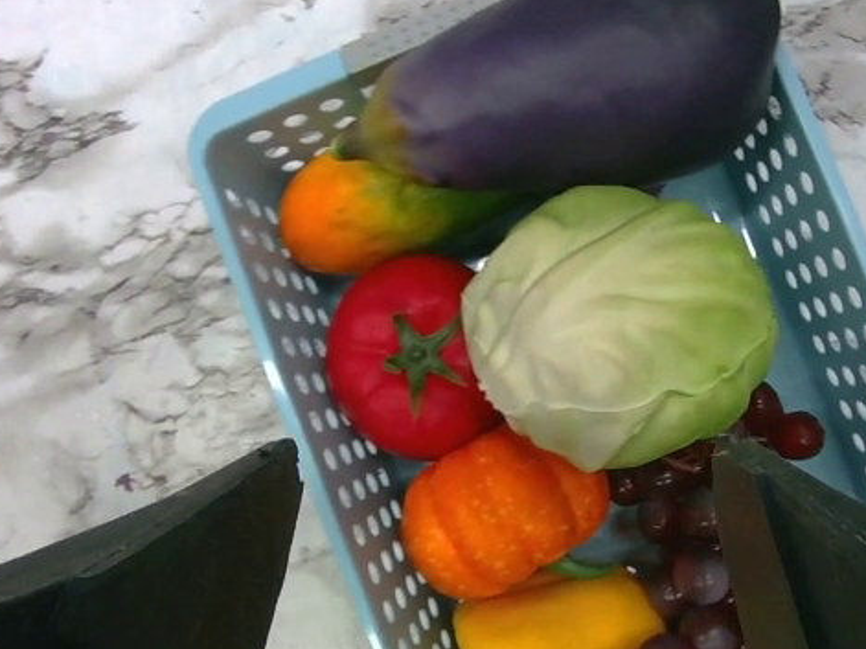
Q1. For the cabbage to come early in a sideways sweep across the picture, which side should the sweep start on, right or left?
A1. right

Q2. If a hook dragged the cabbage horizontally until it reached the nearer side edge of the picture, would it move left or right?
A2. right

